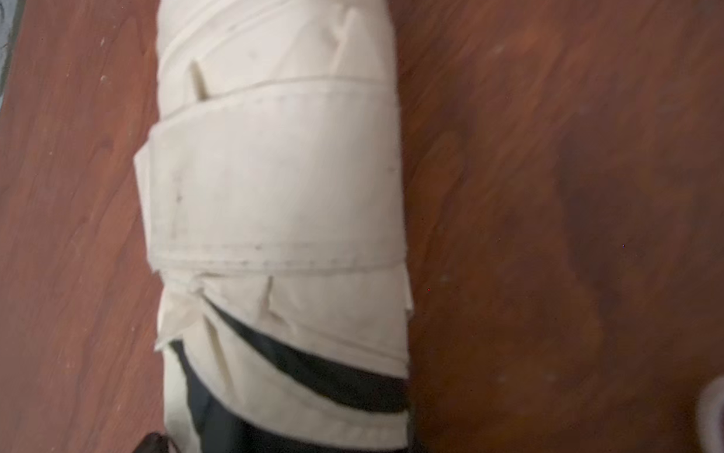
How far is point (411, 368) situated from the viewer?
9.4 cm

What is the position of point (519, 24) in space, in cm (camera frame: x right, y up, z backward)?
(2.9, 3.7, -8.5)

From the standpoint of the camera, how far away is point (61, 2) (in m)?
0.165

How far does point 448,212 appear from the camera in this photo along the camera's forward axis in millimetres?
90

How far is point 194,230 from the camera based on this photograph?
70 millimetres

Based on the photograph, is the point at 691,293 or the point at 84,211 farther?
the point at 84,211

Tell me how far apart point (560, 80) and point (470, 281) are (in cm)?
3.9

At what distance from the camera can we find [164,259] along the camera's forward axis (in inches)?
2.90

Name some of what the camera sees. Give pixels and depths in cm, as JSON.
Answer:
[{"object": "beige umbrella", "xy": [272, 179], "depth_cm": 6.7}]

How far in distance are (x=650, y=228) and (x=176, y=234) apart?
0.084m

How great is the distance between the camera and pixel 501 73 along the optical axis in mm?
86

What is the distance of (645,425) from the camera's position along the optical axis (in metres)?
0.077

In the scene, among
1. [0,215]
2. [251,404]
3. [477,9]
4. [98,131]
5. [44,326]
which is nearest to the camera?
[251,404]

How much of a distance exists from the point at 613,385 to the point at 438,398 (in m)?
0.032

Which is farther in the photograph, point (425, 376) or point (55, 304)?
point (55, 304)

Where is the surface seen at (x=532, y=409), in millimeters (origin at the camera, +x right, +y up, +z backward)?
(32, -34, -84)

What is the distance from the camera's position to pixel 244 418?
6.6cm
